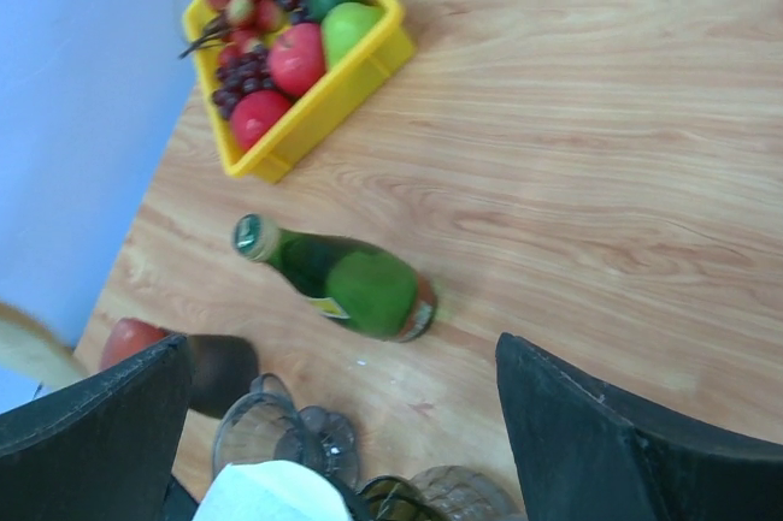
<question>I'm wondering whether the green bottle at <363, 288> is less wide than 10 cm. Return a boolean.</question>
<answer>True</answer>
<question>Estimate the distance between the camera and the green bottle at <363, 288>. Report lengths in cm. Roughly is fine.</question>
<answer>Roughly 36 cm.</answer>
